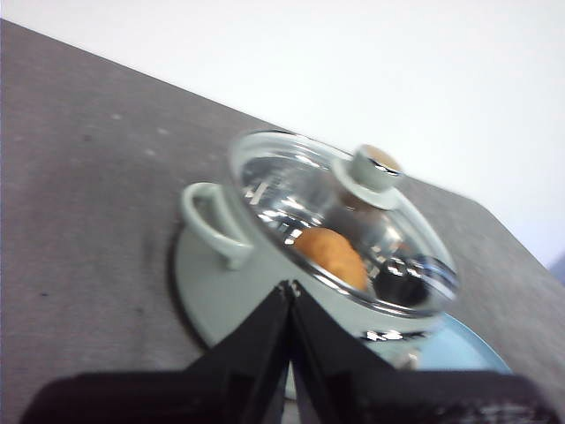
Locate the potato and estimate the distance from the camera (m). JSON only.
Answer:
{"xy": [332, 257], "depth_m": 0.352}

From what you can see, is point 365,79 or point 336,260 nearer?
point 336,260

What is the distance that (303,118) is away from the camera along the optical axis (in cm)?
87.7

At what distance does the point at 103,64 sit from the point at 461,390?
76.2 cm

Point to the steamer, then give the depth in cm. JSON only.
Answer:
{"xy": [229, 291], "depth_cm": 29.6}

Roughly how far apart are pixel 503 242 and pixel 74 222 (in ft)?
3.114

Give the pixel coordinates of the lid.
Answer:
(344, 222)

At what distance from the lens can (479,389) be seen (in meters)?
0.054

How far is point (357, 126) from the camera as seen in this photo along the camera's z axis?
3.033 feet

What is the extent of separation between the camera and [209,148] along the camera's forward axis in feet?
2.058

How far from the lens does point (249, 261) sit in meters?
0.280

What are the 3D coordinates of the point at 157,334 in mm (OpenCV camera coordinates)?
(-108, 100, 331)

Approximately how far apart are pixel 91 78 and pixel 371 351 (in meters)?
0.668

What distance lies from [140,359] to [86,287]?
0.256ft

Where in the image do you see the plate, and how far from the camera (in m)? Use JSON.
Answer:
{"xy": [468, 349], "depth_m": 0.524}

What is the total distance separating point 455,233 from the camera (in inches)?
34.18

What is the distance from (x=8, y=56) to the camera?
55.1cm

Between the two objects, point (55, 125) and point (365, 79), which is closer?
point (55, 125)

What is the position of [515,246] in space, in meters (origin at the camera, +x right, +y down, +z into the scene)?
(0.564, 0.083, 1.006)

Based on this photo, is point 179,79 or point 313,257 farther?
point 179,79

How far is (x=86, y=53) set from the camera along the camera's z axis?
682mm
